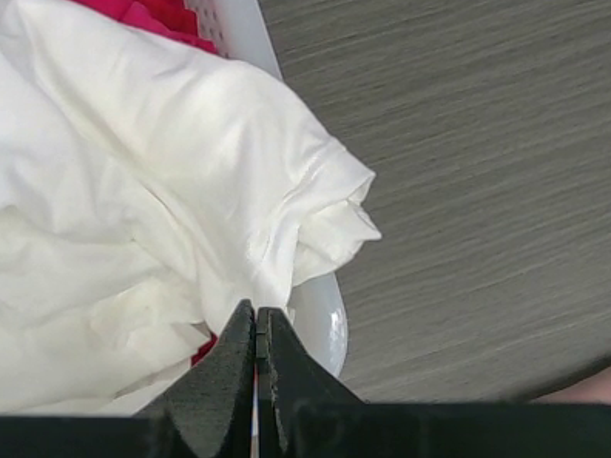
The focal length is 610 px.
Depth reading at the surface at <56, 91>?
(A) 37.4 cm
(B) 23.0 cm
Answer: (B) 23.0 cm
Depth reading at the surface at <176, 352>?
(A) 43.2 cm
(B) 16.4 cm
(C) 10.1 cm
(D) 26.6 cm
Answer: (D) 26.6 cm
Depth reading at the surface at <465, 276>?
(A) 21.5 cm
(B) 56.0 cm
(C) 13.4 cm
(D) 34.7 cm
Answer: (D) 34.7 cm
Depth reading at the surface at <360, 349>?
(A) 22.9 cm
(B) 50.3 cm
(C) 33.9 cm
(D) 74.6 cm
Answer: (C) 33.9 cm
